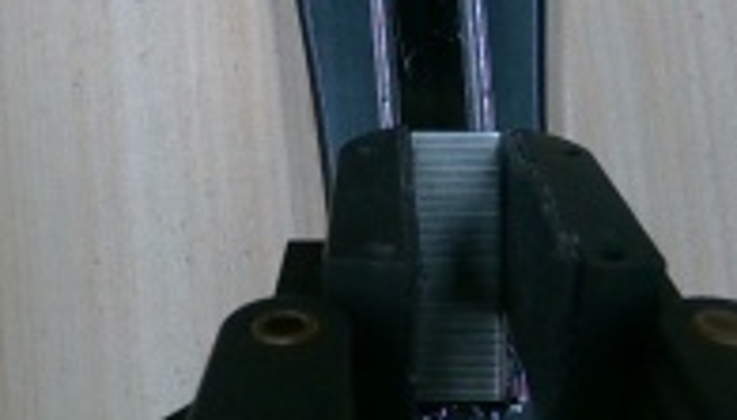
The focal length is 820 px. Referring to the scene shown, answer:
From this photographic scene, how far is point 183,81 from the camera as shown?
16.4 centimetres

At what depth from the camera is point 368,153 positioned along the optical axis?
0.094 meters

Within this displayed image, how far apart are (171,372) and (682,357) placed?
0.388ft

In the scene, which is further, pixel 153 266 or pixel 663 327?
pixel 153 266

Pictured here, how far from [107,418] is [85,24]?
0.079 m

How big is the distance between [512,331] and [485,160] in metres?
0.020

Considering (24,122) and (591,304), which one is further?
(24,122)

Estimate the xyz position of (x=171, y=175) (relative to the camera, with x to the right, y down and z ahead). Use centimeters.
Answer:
(-3.9, -0.7, 16.4)

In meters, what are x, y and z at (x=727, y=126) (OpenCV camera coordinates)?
(0.070, -0.016, 0.158)

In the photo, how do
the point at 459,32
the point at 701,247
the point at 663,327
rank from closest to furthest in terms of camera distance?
the point at 663,327 → the point at 459,32 → the point at 701,247

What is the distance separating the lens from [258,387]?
6.5cm

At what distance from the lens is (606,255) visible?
0.075 meters

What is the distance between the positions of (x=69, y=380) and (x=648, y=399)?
0.411 ft

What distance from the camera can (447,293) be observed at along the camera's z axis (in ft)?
0.330

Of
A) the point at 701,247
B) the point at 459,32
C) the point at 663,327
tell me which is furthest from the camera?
the point at 701,247

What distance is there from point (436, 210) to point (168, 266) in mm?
82

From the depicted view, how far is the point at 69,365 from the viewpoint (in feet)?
0.547

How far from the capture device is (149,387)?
0.166 meters

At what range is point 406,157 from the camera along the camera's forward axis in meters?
0.094

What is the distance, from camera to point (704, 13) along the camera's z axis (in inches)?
6.19

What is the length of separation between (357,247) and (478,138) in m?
0.030

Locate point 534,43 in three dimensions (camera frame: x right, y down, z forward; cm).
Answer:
(3.0, -3.0, 14.4)
